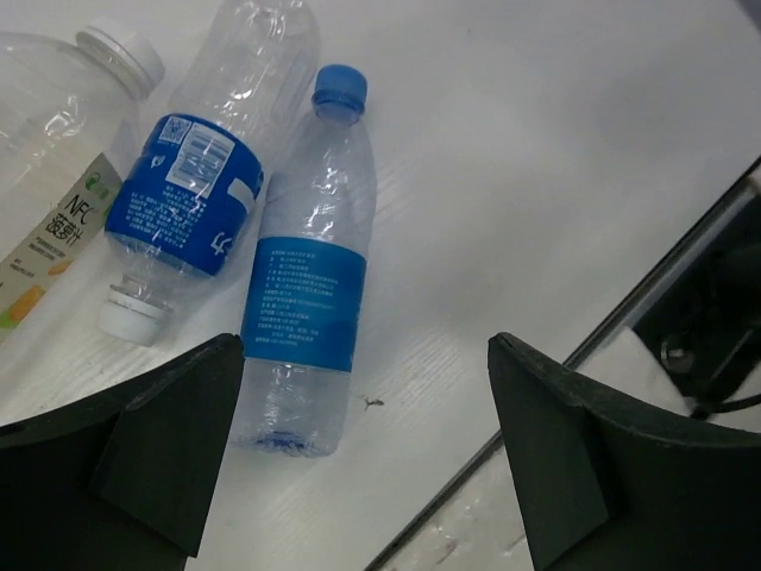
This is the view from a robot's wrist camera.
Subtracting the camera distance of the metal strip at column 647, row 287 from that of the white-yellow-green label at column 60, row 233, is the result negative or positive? negative
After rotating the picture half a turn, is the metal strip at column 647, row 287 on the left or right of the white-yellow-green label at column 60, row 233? left
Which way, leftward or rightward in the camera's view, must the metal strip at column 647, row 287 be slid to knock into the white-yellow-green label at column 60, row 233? leftward
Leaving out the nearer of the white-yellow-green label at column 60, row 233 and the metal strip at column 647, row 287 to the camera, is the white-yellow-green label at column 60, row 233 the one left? no
